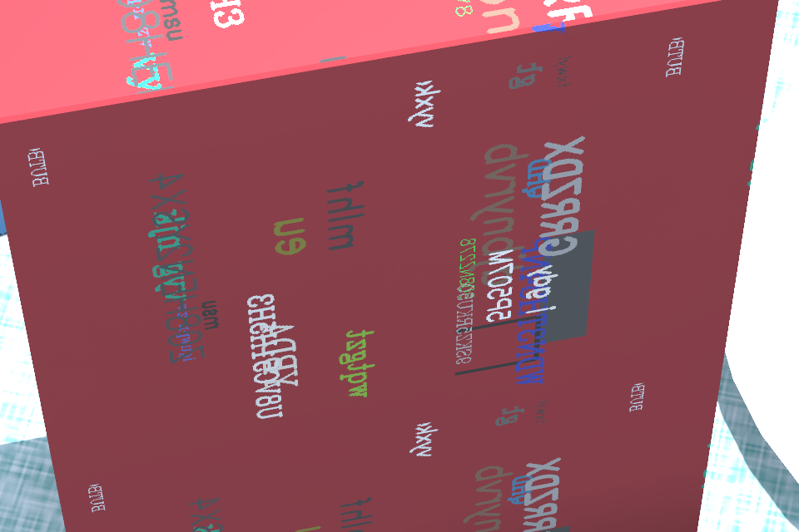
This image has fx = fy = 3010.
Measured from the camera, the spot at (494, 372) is 26.2 inches away.
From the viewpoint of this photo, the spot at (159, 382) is 25.2 inches away.
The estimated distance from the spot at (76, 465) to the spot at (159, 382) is 1.3 inches.
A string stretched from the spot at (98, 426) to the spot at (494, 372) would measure 3.5 inches.
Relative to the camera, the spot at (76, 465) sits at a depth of 26.0 inches.
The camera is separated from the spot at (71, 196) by 22.8 inches.
